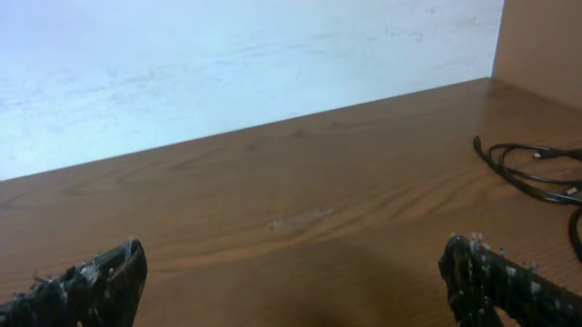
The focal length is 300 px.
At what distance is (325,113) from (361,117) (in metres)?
0.08

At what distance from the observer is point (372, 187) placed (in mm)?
402

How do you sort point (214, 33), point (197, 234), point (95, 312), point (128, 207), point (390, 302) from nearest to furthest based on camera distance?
point (95, 312) → point (390, 302) → point (197, 234) → point (128, 207) → point (214, 33)

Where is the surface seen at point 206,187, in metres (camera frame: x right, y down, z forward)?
(-0.127, 0.040, 0.463)

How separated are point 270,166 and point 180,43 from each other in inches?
10.92

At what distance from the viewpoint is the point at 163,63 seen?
0.54 metres

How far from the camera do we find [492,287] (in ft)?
0.24

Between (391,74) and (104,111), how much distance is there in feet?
1.90

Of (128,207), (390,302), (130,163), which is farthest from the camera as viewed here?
(130,163)

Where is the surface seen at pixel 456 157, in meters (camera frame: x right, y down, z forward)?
(0.247, -0.007, 0.429)

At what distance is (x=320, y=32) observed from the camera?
55.4 cm

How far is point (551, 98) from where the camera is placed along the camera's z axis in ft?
1.74

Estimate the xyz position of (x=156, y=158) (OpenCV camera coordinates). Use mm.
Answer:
(-256, -7, 575)

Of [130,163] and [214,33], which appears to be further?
[130,163]

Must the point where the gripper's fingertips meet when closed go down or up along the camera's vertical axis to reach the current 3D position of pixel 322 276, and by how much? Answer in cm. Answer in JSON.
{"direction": "down", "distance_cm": 8.1}

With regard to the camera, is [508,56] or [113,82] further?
[508,56]

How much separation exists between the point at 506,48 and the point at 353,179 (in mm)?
473

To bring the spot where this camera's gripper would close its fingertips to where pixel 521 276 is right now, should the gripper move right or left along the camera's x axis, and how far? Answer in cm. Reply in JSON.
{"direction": "right", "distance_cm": 5.4}

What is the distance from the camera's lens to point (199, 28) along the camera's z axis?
51.9 cm

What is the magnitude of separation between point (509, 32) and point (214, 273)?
0.70 metres

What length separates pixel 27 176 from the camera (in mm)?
598

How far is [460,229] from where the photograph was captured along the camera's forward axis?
0.32 m

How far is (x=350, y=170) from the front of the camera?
445 mm

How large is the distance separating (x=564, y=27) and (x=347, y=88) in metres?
0.37

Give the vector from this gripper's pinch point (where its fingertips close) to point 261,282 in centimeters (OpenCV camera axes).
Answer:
(-2.7, 8.9, 21.0)

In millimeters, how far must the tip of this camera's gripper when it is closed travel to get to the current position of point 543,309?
63

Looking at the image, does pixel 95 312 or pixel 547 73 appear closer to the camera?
pixel 95 312
